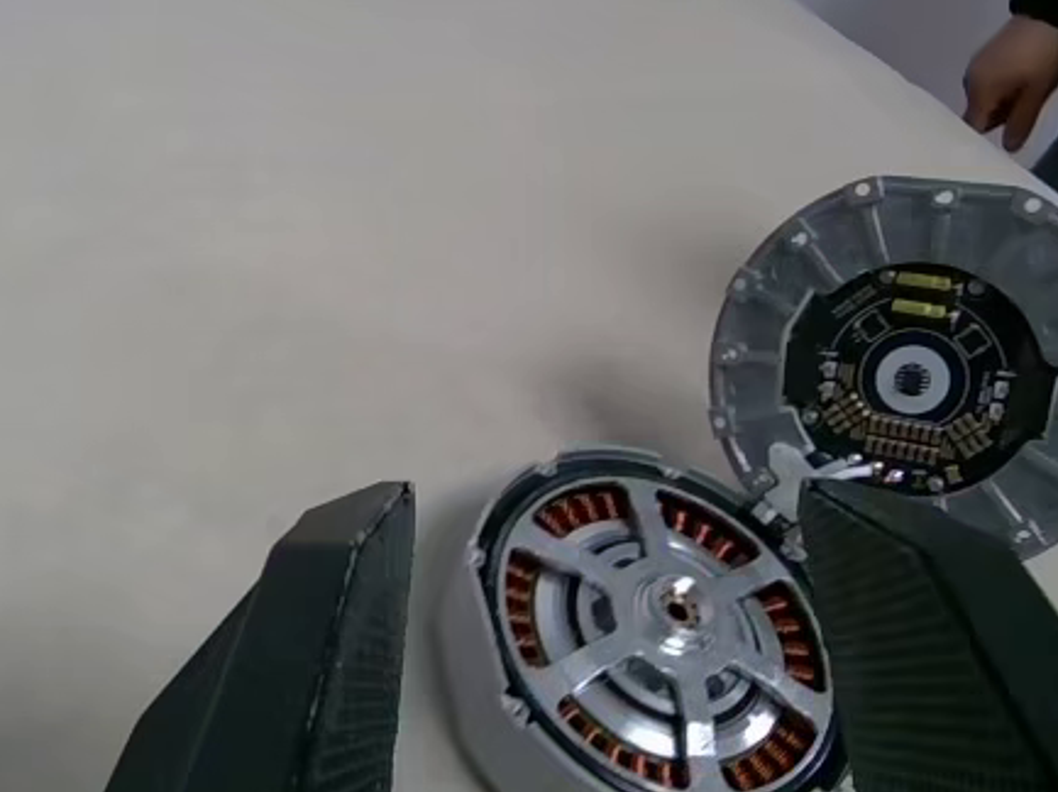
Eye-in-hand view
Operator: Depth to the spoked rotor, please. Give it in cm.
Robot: Around 18.4 centimetres
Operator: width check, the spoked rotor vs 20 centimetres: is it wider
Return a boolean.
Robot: False
